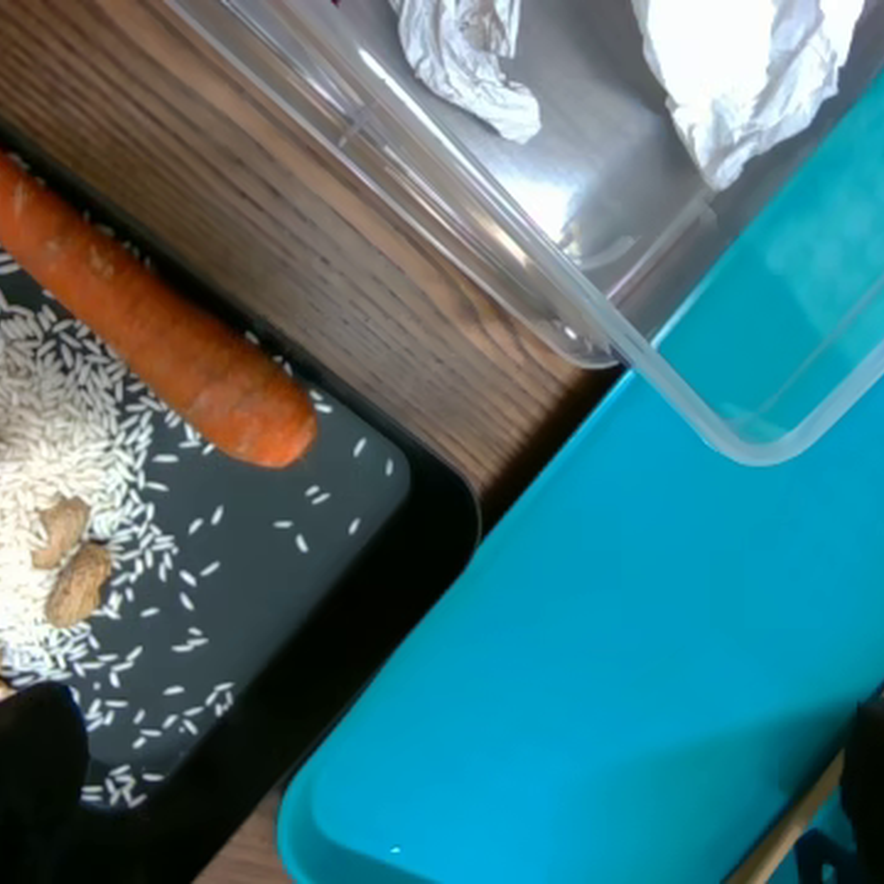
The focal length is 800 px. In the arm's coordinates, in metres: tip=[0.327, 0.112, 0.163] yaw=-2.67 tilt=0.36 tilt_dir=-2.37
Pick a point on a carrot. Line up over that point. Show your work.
Carrot: pixel (205, 369)
Going straight down, the gripper lands at: (290, 399)
Gap right in the picture ~ -0.022 m
Gap up in the picture ~ 0.010 m
Picture right, in the arm's axes = (cos(yaw), sin(yaw)) = (cos(-2.67), sin(-2.67)) = (-0.891, -0.454)
Picture up, in the arm's axes = (-sin(yaw), cos(yaw)) = (0.454, -0.891)
Move = gap right * picture right + gap up * picture up = -0.022 * (-0.891, -0.454) + 0.010 * (0.454, -0.891) = (0.024, 0.001) m
Target = tip + move = (0.327, 0.112) + (0.024, 0.001) = (0.351, 0.113) m
Length of the move = sqrt(0.024**2 + 0.001**2) = 0.024 m
Lined up already (within 0.02 m)? 0.024 >= 0.02, so no
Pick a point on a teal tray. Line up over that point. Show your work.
Teal tray: pixel (580, 740)
Going straight down, the gripper lands at: (290, 399)
Gap right in the picture ~ 0.114 m
Gap up in the picture ~ -0.172 m
Picture right, in the arm's axes = (cos(yaw), sin(yaw)) = (cos(-2.67), sin(-2.67)) = (-0.891, -0.454)
Picture up, in the arm's axes = (-sin(yaw), cos(yaw)) = (0.454, -0.891)
Move = gap right * picture right + gap up * picture up = 0.114 * (-0.891, -0.454) + (-0.172) * (0.454, -0.891) = (-0.180, 0.101) m
Target = tip + move = (0.327, 0.112) + (-0.180, 0.101) = (0.147, 0.213) m
Length of the move = sqrt((-0.180)**2 + 0.101**2) = 0.206 m
Lined up already (within 0.02 m)? 0.206 >= 0.02, so no
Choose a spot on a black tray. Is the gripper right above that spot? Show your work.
Black tray: pixel (160, 838)
Going straight down, the gripper lands at: (290, 399)
Gap right in the picture ~ -0.053 m
Gap up in the picture ~ -0.156 m
Picture right, in the arm's axes = (cos(yaw), sin(yaw)) = (cos(-2.67), sin(-2.67)) = (-0.891, -0.454)
Picture up, in the arm's axes = (-sin(yaw), cos(yaw)) = (0.454, -0.891)
Move = gap right * picture right + gap up * picture up = -0.053 * (-0.891, -0.454) + (-0.156) * (0.454, -0.891) = (-0.024, 0.163) m
Target = tip + move = (0.327, 0.112) + (-0.024, 0.163) = (0.303, 0.275) m
Length of the move = sqrt((-0.024)**2 + 0.163**2) = 0.165 m
Lined up (within 0.02 m)? 0.165 >= 0.02, so no
